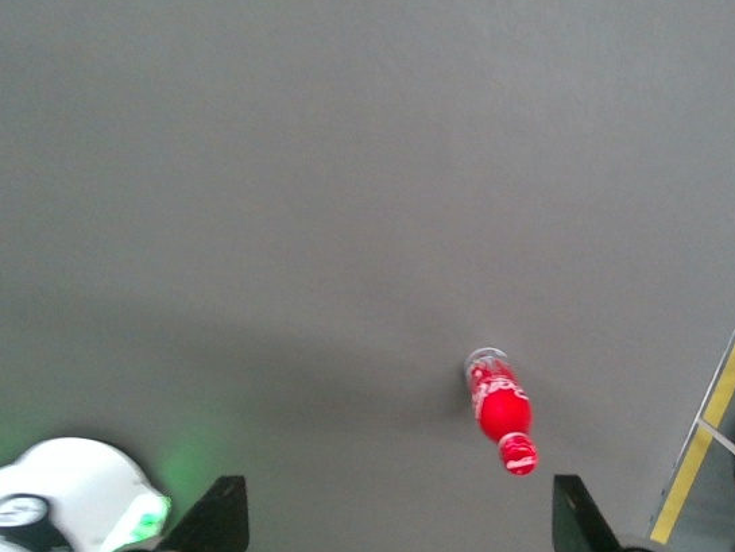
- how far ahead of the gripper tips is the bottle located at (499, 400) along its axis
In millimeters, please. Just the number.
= 300
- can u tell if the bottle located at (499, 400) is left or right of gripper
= right
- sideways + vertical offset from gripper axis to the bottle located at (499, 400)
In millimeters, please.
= 73 right, then 69 down
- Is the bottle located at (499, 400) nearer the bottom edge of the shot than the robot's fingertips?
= no
